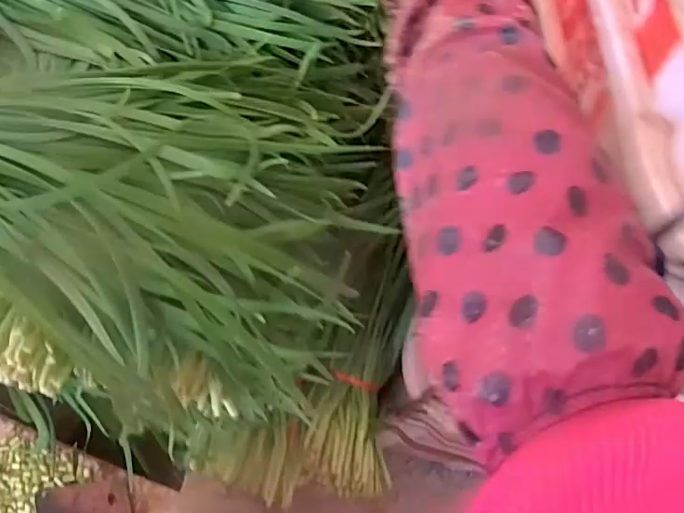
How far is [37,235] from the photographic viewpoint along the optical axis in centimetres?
29.1

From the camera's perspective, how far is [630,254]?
18.9cm

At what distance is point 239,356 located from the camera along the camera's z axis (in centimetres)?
35.5

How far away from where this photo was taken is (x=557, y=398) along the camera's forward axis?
0.177 m

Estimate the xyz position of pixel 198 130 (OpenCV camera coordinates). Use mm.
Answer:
(-93, -85, 367)

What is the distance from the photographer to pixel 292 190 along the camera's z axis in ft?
1.341

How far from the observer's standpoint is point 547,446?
17.2 cm

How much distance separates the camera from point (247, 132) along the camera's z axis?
0.378 m

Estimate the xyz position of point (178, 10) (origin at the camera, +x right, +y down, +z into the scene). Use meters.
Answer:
(-0.128, -0.211, 0.437)

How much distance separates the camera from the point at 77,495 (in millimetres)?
516

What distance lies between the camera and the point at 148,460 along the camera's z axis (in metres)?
0.565

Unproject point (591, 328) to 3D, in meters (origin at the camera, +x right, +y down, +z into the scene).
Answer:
(0.081, 0.021, 0.170)
